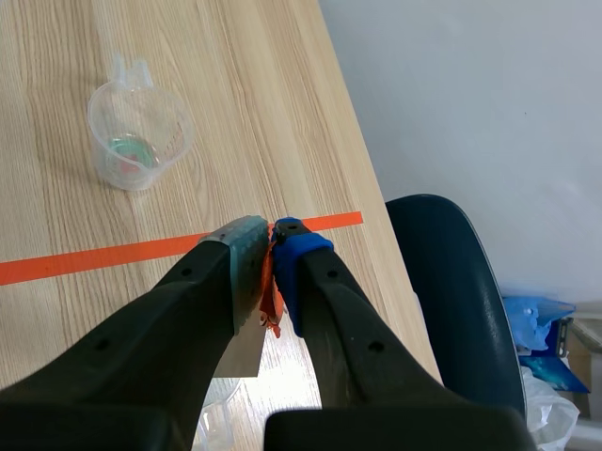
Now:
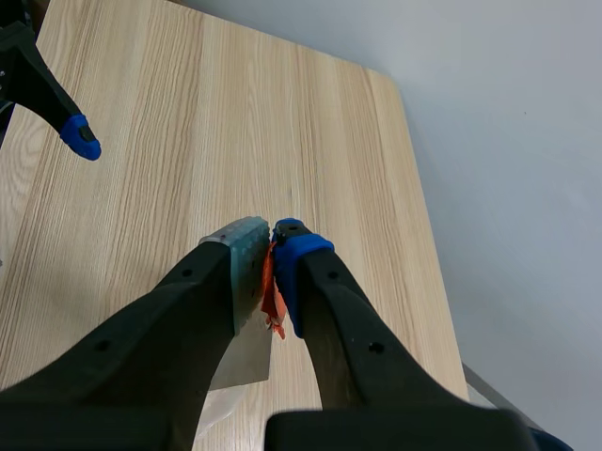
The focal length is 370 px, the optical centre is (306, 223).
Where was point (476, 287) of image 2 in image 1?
[382, 133]
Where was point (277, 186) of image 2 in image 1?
[184, 0]
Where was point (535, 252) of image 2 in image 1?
[427, 85]
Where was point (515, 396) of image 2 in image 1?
hidden
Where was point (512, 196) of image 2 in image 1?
[405, 29]
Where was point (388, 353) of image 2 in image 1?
on the gripper
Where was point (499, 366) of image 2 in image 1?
hidden
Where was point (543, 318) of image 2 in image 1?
[437, 150]
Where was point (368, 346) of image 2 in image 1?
on the gripper
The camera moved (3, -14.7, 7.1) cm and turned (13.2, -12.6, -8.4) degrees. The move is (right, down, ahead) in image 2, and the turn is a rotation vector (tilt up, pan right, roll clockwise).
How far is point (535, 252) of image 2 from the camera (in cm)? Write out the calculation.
In image 1: (427, 85)
Lens distortion: small
Without the rotation = (427, 85) rotated by (-13.2, 12.6, 8.4) degrees = (530, 192)
Disparity in y = 192 - 252 = -60 px
Pixels from centre = 192 - 223 = -31 px
Depth = (focal length * move down - pixels from centre * move ahead) / disparity = (370 * (-14.7) - (-31) * 7.1) / (-60) = (-5439 - (-220.1)) / (-60) = -5218.9 / (-60) = 87.0 cm
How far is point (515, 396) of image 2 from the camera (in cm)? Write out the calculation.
In image 1: hidden, so can't triangulate
Estimated depth: about 130.1 cm
